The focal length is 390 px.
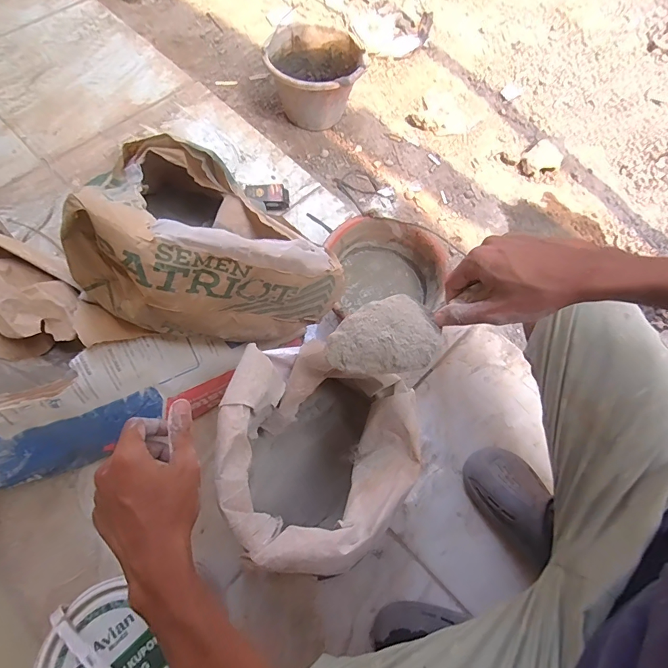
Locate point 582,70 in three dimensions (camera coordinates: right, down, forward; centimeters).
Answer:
(85.3, -90.5, 135.1)

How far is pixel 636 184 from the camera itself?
1.129 meters

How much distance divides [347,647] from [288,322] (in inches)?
20.64

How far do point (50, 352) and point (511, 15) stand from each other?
1.881m

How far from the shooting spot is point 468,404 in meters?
0.792

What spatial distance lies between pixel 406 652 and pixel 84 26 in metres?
1.778

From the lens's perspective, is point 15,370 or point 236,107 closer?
point 15,370

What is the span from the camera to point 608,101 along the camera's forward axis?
1.277m

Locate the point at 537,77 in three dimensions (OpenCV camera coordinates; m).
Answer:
(0.678, -0.853, 1.308)

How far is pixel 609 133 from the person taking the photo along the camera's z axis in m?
1.213

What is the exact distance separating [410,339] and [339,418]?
304mm

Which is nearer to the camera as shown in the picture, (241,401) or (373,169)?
(241,401)

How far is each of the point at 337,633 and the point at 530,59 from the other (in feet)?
5.724

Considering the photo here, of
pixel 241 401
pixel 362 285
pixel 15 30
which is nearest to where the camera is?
pixel 241 401

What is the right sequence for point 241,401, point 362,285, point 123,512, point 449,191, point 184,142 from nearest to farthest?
point 123,512, point 241,401, point 184,142, point 362,285, point 449,191

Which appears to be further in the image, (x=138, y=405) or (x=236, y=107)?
(x=236, y=107)

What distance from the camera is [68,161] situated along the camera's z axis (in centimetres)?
100.9

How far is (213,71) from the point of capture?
1.206 metres

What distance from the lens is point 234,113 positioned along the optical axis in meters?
1.100

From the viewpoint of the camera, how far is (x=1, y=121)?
3.524 feet

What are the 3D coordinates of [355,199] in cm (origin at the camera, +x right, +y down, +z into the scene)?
(5.6, -35.7, 103.9)

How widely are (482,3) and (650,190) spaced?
3.291ft

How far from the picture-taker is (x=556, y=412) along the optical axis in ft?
1.713
